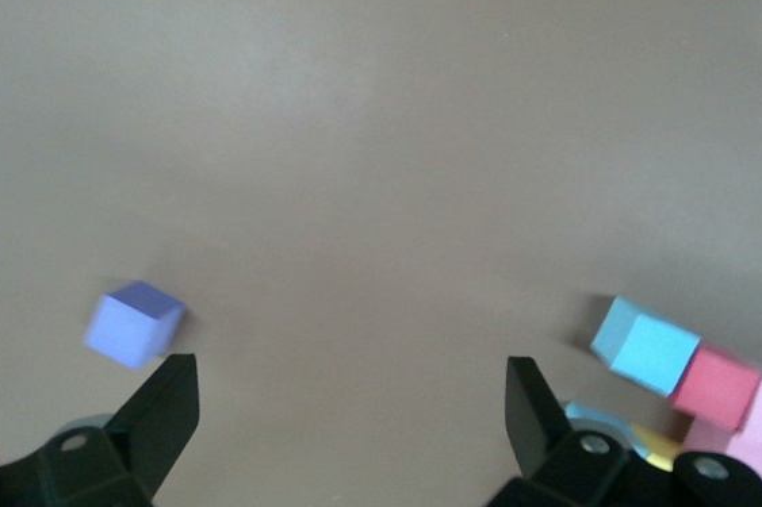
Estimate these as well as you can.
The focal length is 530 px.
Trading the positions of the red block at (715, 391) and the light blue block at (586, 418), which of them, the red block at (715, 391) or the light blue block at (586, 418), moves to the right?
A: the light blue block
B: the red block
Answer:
A
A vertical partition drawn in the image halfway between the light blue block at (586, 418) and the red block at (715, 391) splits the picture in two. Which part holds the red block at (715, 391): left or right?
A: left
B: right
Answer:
B
